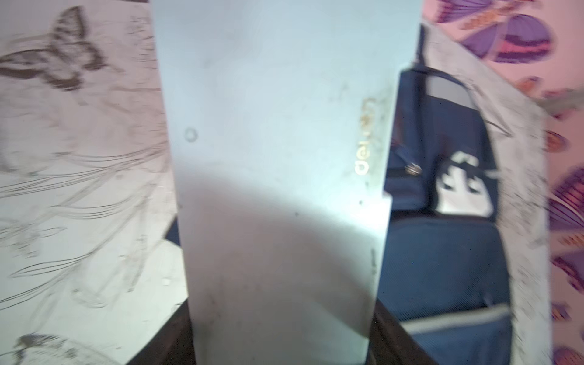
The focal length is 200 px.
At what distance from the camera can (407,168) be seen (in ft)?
0.81

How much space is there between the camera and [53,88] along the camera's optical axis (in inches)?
7.19

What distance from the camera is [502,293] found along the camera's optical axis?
259 mm

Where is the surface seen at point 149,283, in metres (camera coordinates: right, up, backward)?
(-0.128, -0.095, -0.197)

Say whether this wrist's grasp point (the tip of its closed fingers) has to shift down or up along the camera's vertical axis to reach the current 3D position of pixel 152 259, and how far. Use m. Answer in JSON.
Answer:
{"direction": "down", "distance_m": 0.024}

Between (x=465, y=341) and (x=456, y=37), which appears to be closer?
(x=465, y=341)

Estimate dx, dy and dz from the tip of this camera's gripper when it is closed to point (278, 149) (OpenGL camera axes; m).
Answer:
(-0.001, 0.058, 0.039)

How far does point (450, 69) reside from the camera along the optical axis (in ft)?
1.37

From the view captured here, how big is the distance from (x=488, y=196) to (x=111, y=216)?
469 millimetres

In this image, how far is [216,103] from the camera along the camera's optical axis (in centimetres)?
5.4

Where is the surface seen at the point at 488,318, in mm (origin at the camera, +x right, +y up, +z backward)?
(244, -155, -242)

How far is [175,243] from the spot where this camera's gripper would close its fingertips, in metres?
0.16

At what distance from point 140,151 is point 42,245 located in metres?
0.10

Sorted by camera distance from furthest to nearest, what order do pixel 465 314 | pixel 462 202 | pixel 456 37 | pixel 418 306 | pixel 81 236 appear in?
pixel 456 37 > pixel 462 202 > pixel 465 314 > pixel 418 306 > pixel 81 236

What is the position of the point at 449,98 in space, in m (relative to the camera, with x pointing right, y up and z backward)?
(0.237, 0.107, -0.290)

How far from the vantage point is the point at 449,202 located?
256 millimetres

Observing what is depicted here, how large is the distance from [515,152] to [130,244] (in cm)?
77.2

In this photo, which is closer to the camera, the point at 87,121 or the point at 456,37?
the point at 87,121

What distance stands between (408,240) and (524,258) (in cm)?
49.6

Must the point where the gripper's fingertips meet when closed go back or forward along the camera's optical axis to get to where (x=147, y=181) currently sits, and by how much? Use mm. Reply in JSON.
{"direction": "forward", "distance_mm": 108}

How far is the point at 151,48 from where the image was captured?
0.21m

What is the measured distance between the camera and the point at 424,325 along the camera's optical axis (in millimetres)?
214

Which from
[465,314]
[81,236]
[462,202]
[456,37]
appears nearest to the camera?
[81,236]

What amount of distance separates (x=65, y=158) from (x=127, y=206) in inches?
2.48

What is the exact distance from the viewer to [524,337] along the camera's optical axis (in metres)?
0.43

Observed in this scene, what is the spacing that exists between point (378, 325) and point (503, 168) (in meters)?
0.62
